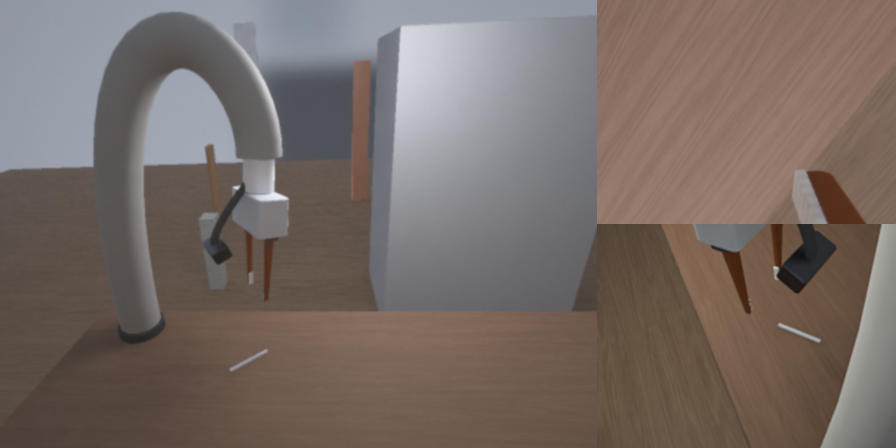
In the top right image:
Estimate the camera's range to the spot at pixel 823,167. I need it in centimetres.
Around 101.8 centimetres.

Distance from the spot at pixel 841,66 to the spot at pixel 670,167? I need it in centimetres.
The distance is about 9.2 centimetres.

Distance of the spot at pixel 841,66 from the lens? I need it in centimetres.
I'd estimate 20.6 centimetres.

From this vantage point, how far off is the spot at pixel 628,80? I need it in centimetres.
Looks like 20.1 centimetres.

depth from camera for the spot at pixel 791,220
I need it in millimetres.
Looks like 1067 millimetres.

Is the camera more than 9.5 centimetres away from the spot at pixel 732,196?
Yes

